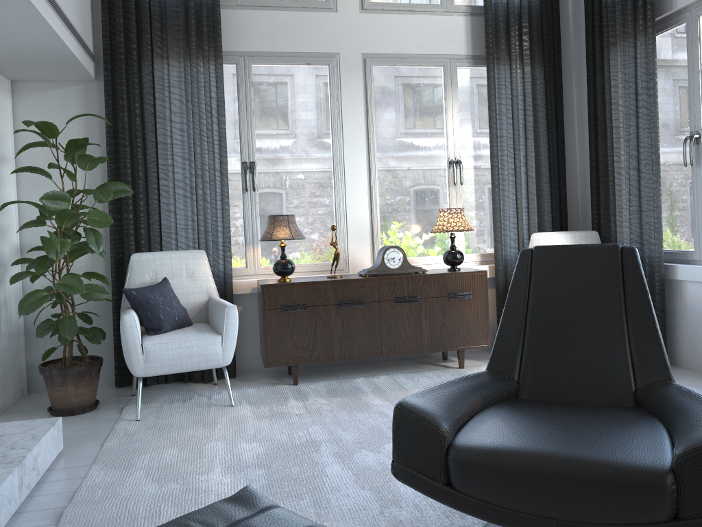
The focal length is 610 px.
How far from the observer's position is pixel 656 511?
130 cm

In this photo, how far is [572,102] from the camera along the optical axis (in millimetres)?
4432

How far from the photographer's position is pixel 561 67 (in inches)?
170

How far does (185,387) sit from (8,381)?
957mm

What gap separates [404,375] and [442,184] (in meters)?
1.38

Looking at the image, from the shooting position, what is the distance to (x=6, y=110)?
11.7 feet

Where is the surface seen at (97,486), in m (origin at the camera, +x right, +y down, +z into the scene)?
(-0.93, 0.91, 2.22)

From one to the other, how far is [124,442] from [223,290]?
1.28 meters

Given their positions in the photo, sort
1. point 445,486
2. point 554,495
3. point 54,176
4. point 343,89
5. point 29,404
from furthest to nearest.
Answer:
point 343,89
point 54,176
point 29,404
point 445,486
point 554,495

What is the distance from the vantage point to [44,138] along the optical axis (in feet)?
10.2

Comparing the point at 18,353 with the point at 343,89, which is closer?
the point at 18,353

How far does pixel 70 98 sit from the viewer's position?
147 inches

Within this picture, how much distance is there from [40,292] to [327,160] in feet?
6.30

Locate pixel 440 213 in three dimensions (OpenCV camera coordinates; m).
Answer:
(0.57, -0.16, 3.84)

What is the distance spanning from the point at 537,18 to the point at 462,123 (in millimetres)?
902

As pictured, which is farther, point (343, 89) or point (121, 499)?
point (343, 89)

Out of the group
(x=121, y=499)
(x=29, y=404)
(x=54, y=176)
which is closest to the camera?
(x=121, y=499)

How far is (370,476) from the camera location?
219 centimetres

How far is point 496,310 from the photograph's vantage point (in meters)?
4.19

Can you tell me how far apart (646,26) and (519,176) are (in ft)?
3.85

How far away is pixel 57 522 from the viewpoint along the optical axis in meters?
1.97

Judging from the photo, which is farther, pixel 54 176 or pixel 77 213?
pixel 54 176

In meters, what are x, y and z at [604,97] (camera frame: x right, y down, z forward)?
(1.69, -0.95, 4.05)
